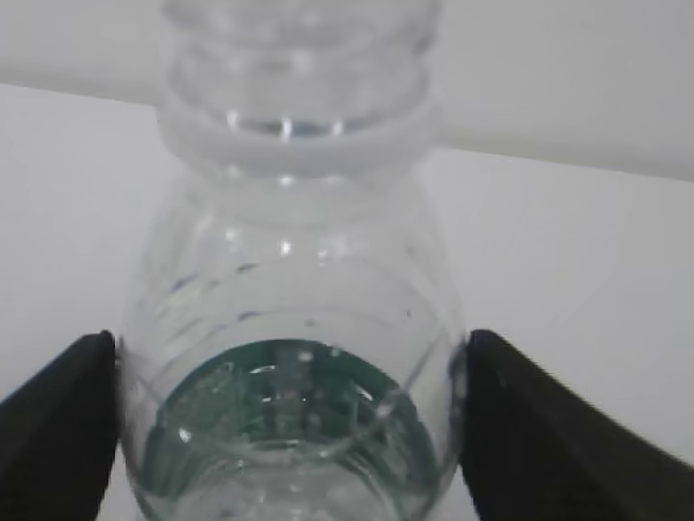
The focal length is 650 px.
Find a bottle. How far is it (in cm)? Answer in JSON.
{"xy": [259, 321], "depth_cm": 28.1}
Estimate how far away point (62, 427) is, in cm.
9.2
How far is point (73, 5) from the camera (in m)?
0.428
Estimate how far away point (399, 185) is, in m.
0.365
